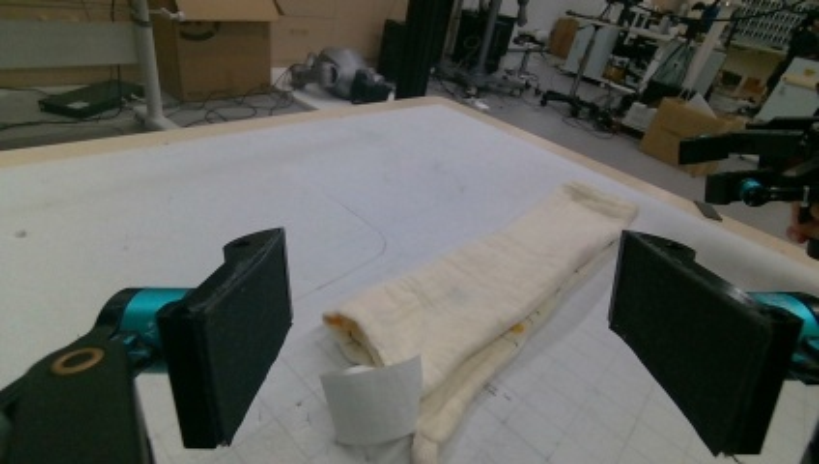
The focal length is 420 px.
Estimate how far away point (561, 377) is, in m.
0.232
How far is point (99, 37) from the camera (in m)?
1.508
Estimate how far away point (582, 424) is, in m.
0.209
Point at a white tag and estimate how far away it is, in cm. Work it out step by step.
Position in the image: (373, 399)
Edges: (331, 410), (419, 397)
Apparent span = sqrt((419 - 331)**2 + (410 - 397)**2) = 89 px
Real span ~ 3.8 cm
Distance = focal length * real span / apparent span = 420 * 3.8 / 89 = 17.9 cm
